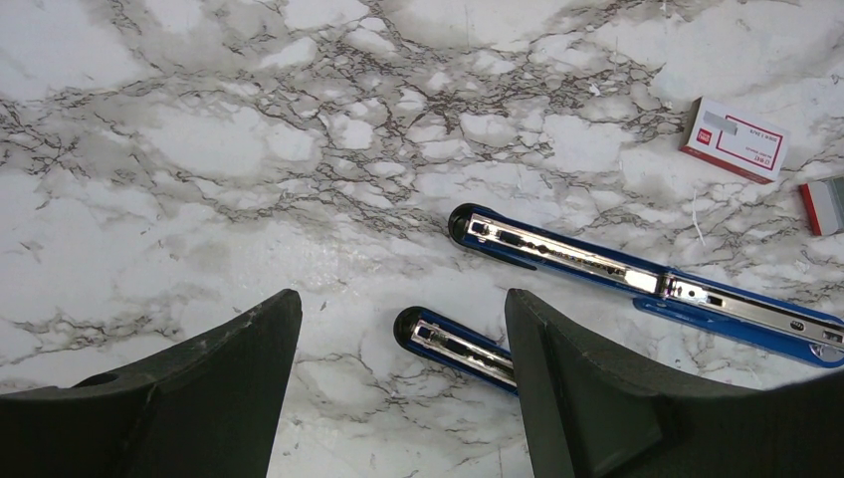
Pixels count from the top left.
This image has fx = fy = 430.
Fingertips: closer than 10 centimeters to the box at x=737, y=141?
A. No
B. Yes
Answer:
A
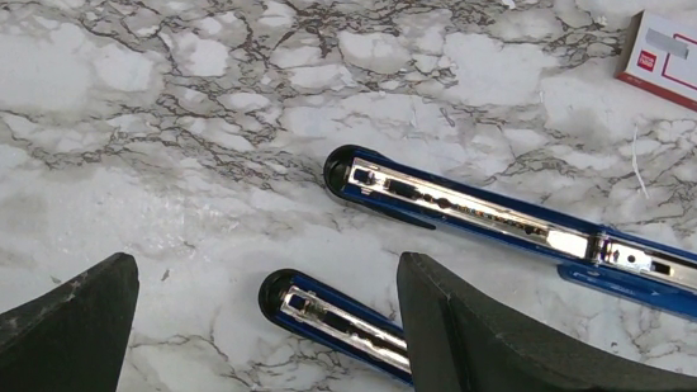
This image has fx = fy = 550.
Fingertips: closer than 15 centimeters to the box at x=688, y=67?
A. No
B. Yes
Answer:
A
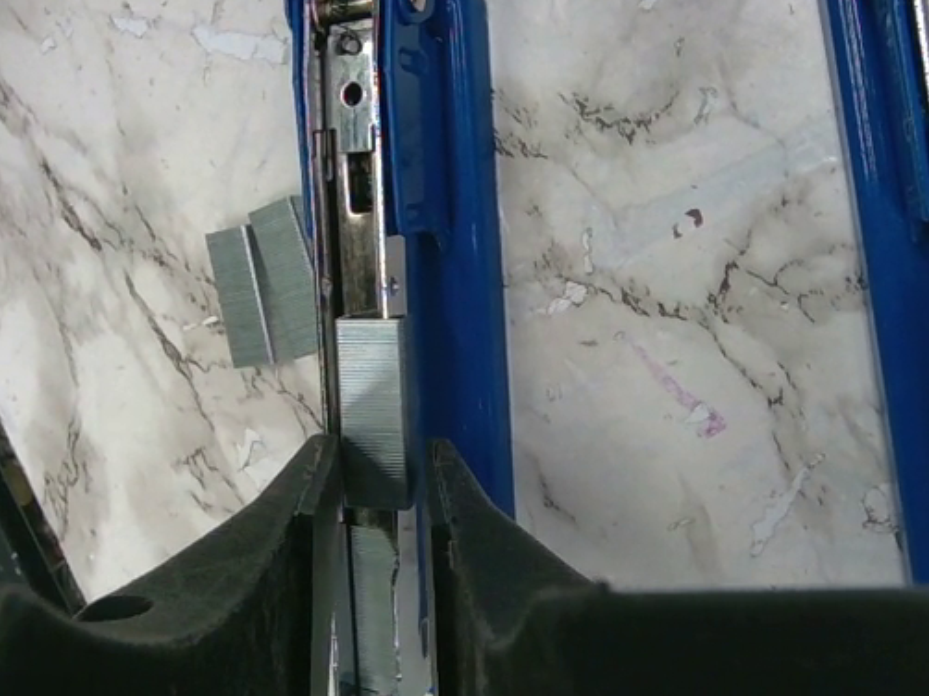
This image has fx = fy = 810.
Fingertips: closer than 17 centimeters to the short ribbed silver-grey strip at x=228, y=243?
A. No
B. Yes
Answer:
B
